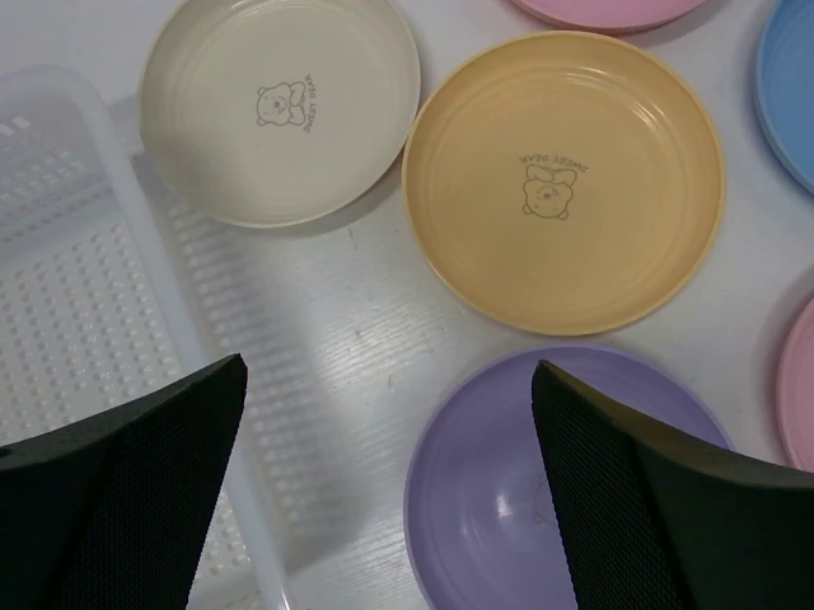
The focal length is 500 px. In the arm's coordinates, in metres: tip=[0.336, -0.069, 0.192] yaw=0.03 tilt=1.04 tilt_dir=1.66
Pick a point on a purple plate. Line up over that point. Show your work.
Purple plate: pixel (485, 547)
Spot straight below the gripper: (427, 378)
Error right in the picture ≈ 0.036 m
Error up in the picture ≈ -0.105 m
Picture right, in the arm's axes = (cos(yaw), sin(yaw)) = (cos(0.03), sin(0.03)) = (1.000, 0.030)
Picture up, in the arm's axes = (-sin(yaw), cos(yaw)) = (-0.030, 1.000)
Move = error right × picture right + error up × picture up = 0.036 × (1.000, 0.030) + (-0.105) × (-0.030, 1.000) = (0.039, -0.104) m
Target = tip + move = (0.336, -0.069) + (0.039, -0.104) = (0.375, -0.173) m
Length of the move = √(0.039² + (-0.104)²) = 0.111 m
Lined up before moving (within 0.02 m)? 0.111 ≥ 0.02, so no
